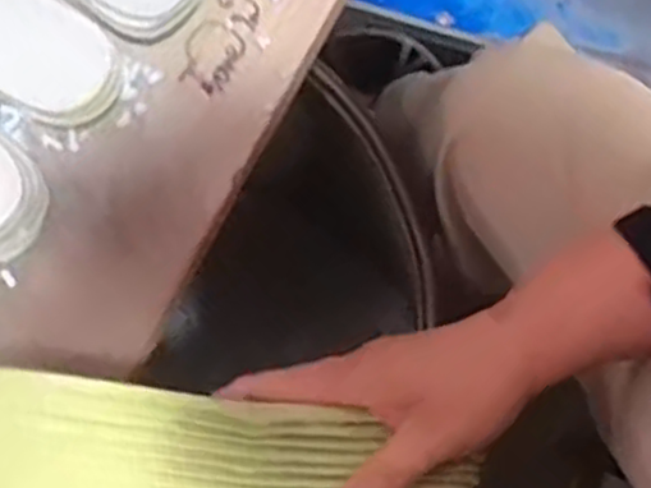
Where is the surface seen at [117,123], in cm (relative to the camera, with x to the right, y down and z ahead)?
(-13.3, -7.8, 59.9)

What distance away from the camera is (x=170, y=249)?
0.58m

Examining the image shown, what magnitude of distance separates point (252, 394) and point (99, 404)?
0.07m

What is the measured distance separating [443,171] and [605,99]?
0.12 meters

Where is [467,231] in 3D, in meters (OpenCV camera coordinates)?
(0.100, -0.009, 0.630)

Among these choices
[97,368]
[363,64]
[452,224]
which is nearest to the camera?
[97,368]

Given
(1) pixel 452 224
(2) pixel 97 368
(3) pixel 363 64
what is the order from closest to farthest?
(2) pixel 97 368
(1) pixel 452 224
(3) pixel 363 64

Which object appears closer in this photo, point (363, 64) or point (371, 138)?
point (371, 138)

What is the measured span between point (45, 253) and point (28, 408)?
0.19 meters

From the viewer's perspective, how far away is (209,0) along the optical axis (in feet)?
2.05

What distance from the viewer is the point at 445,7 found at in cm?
66.1

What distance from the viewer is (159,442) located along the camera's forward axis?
409 millimetres

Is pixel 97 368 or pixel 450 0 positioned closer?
pixel 97 368

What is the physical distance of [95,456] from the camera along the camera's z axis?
0.40 metres

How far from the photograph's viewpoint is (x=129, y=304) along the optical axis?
577 mm

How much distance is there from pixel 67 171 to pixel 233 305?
451 mm

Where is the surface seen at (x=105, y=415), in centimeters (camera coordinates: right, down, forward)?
(-9.6, 7.6, 41.0)

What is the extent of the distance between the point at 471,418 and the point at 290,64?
0.29 metres

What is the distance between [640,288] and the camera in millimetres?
391

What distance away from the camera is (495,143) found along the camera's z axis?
1.875 ft

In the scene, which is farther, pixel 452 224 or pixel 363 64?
pixel 363 64

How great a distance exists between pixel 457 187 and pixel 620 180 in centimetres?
11.3

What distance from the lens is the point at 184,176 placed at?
593mm
